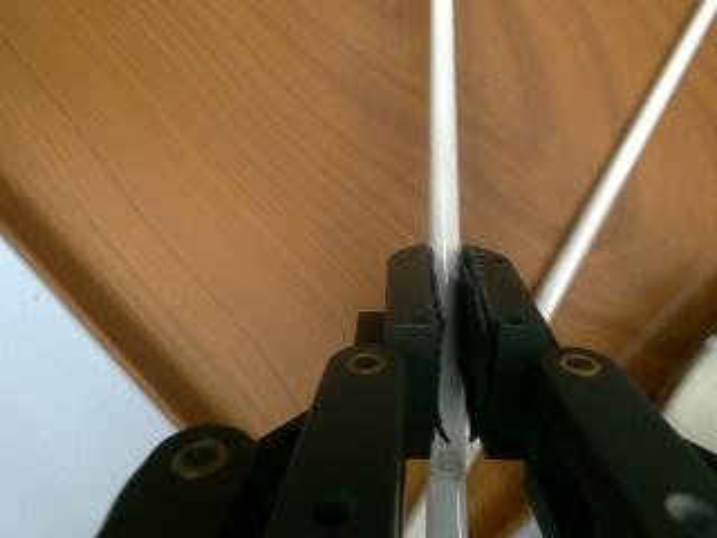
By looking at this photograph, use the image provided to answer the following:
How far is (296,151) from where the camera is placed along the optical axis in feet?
0.48

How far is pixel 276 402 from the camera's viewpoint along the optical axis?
142 millimetres

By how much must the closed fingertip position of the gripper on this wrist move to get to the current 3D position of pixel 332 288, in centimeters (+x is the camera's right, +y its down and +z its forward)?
(-2.6, -0.1, 3.2)

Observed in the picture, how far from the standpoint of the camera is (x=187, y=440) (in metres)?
0.06

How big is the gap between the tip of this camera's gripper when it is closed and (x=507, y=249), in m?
0.04

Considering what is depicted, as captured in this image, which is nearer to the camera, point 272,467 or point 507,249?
point 272,467

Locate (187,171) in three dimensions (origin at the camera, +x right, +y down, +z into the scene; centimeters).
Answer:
(-4.9, -2.8, 14.6)

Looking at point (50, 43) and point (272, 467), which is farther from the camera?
point (50, 43)

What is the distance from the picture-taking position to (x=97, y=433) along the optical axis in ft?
0.48

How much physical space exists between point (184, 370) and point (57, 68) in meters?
0.10

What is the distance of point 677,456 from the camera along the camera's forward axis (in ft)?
0.16

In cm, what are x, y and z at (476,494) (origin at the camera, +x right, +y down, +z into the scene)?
(3.4, 6.4, 13.6)

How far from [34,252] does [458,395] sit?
0.12m

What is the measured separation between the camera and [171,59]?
0.15 meters

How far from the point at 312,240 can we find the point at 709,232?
4.78 inches

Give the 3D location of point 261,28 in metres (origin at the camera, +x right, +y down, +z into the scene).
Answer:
(-0.029, -0.072, 0.148)

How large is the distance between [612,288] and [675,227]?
28 mm

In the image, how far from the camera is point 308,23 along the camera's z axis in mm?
147

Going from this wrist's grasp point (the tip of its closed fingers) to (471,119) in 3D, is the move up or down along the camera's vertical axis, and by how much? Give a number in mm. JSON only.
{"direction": "up", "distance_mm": 51}

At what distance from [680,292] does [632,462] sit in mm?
114

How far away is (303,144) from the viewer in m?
0.15

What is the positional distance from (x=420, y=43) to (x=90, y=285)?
0.391 feet

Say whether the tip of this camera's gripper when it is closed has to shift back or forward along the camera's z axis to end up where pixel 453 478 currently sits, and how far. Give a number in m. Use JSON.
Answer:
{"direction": "back", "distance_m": 0.019}

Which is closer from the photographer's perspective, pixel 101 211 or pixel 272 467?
pixel 272 467

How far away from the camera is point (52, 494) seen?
0.14 meters
